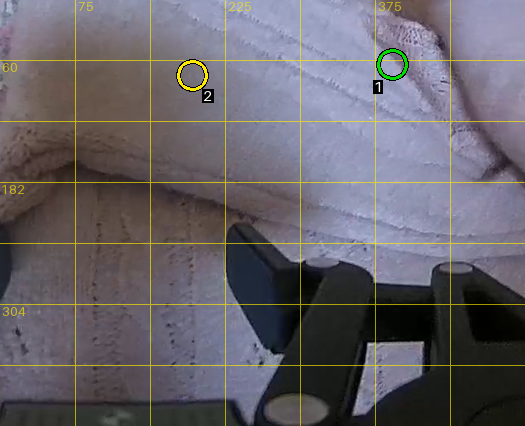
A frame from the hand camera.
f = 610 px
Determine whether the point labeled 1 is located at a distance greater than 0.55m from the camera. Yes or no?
no
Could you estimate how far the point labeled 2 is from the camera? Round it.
about 0.23m
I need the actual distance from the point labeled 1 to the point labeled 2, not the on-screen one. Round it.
about 0.11m
